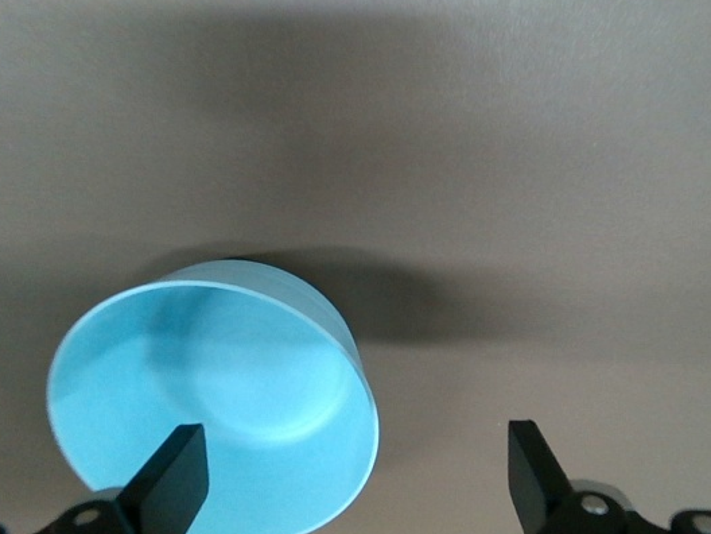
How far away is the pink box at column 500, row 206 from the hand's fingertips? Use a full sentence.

I can't find the pink box in this picture.

Looking at the image, how far left or right of the fingertips is the blue bowl at column 216, row 405? Use a full sentence.

The left/right displacement of the blue bowl at column 216, row 405 relative to the tool tip is 2.7 in left.

